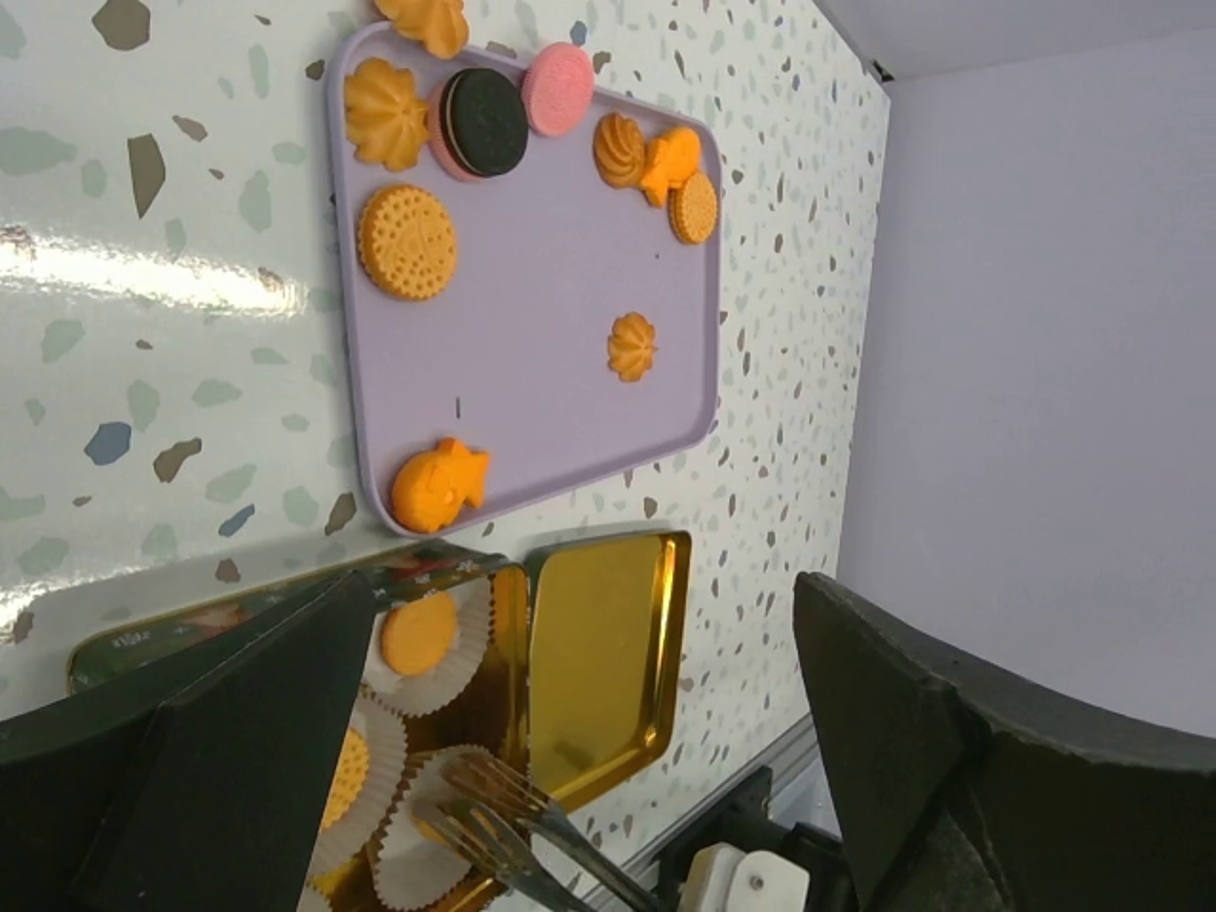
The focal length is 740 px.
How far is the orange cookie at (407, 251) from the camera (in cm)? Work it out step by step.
Real span: about 4.7 cm
Opposite edges: (407, 185), (407, 299)
Span in the image = 299 - 185 = 114 px
Distance = focal length * real span / span in the image = 740 * 4.7 / 114 = 30.5 cm
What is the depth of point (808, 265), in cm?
69.8
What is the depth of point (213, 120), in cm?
25.9
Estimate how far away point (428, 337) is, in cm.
34.5
